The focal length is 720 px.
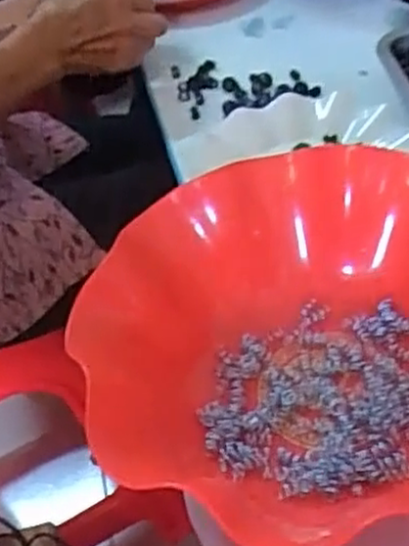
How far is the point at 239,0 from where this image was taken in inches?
35.26

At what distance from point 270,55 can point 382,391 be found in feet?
1.94

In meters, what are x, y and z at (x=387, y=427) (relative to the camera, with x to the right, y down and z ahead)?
(0.089, 0.074, 0.337)

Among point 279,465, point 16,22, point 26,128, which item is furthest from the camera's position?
point 26,128

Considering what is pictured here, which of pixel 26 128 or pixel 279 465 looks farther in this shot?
pixel 26 128

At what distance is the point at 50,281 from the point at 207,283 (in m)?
0.39

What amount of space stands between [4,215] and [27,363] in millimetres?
164

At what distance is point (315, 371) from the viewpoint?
0.37 meters

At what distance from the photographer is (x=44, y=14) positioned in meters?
0.76

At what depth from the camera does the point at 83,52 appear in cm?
73.1

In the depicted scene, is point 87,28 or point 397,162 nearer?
point 397,162

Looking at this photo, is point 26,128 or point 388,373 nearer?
point 388,373

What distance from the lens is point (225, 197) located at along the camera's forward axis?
1.332 ft

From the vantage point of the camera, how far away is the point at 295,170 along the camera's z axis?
0.41 meters

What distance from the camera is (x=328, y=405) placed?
1.155ft

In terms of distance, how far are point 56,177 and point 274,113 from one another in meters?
0.28

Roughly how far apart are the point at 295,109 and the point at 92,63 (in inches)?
7.94

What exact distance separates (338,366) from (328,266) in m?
0.06

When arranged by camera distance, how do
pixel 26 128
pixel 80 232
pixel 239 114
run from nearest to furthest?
pixel 239 114 → pixel 80 232 → pixel 26 128

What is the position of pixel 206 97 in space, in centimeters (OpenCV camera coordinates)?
(0.4, -17.5, 76.1)

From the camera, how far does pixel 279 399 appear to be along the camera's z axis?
0.36 metres

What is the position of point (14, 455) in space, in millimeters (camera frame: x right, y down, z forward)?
(-343, 330, 1294)

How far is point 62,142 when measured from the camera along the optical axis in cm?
93.4
